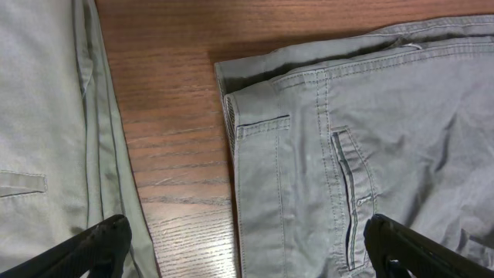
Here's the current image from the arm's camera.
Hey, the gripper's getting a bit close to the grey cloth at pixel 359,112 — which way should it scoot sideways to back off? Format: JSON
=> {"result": "left"}
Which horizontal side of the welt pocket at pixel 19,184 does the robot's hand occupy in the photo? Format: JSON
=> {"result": "right"}
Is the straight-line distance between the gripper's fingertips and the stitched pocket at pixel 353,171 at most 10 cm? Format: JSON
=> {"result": false}
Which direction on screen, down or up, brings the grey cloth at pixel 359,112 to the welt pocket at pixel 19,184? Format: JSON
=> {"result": "down"}
